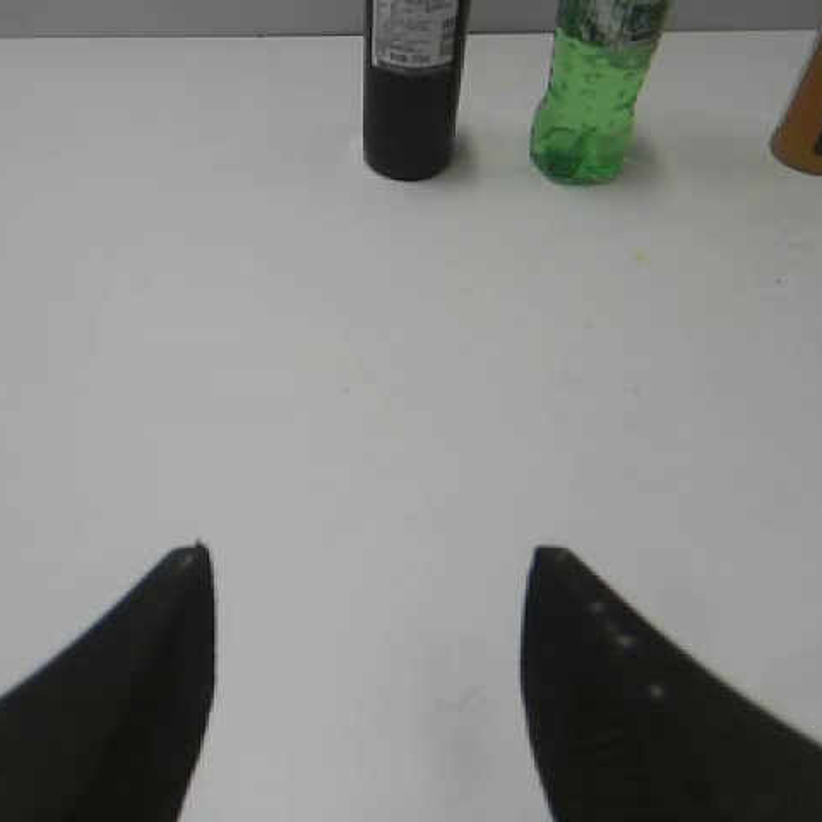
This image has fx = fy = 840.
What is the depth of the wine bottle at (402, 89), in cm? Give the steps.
Actual size ≈ 5.5 cm
Opposite edges: (365, 89), (458, 91)
Apparent size = √((458 - 365)² + (91 - 89)²) = 93 px
Depth = focal length · actual size / apparent size = 840 · 5.5 / 93 = 49.7 cm
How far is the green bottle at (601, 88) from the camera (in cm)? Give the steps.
Actual size ≈ 5.0 cm
Opposite edges: (550, 77), (636, 96)
Apparent size = √((636 - 550)² + (96 - 77)²) = 88 px
Depth = focal length · actual size / apparent size = 840 · 5.0 / 88 = 47.7 cm
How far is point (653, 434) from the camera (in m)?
0.41
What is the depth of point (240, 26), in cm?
64.9
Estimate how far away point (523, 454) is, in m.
0.40
